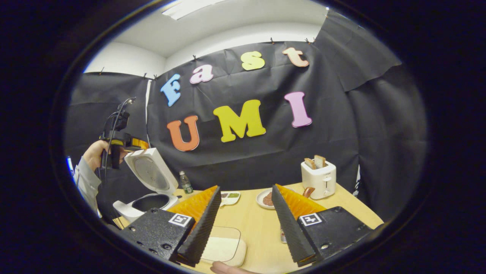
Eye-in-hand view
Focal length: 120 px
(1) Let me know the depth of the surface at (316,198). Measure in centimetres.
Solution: 40.7 cm
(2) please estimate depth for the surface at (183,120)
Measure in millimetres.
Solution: 904 mm
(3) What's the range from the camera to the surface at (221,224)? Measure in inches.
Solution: 15.0 in
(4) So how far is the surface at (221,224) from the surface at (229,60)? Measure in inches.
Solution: 53.9 in
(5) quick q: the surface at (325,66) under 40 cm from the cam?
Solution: no
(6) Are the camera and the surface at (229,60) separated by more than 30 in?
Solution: yes
